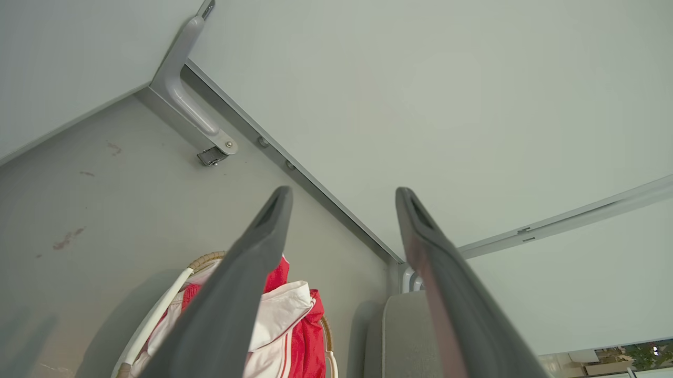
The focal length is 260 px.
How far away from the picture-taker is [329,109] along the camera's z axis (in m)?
0.605

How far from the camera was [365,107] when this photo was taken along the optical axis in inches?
23.12

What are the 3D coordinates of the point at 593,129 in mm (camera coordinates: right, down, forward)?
(555, -111, 532)

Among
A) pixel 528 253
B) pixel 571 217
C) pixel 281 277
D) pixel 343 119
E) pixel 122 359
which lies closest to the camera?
pixel 122 359

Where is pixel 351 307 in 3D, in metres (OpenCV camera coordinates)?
(0.042, 0.373, 0.744)

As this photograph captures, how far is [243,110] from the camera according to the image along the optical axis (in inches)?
25.30

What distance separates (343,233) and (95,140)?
67.7cm

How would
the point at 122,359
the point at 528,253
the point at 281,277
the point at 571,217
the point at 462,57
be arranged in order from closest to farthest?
1. the point at 122,359
2. the point at 281,277
3. the point at 462,57
4. the point at 571,217
5. the point at 528,253

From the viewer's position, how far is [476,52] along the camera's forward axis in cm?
47.8

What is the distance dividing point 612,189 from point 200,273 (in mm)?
936

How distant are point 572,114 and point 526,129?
0.087 meters

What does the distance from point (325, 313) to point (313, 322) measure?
0.767 ft

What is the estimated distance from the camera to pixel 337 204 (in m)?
0.802

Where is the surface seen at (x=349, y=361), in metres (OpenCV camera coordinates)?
(0.032, 0.470, 0.651)

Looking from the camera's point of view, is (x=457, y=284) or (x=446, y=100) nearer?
(x=457, y=284)

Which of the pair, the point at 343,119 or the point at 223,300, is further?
the point at 343,119

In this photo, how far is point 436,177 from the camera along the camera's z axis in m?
0.680

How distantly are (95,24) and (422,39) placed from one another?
48.5cm

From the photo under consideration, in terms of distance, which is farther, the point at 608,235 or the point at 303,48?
the point at 608,235

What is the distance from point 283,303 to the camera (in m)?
0.377

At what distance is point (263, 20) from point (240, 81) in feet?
0.491

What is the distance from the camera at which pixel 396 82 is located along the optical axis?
0.540 meters

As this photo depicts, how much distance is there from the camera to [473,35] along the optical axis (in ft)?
1.512
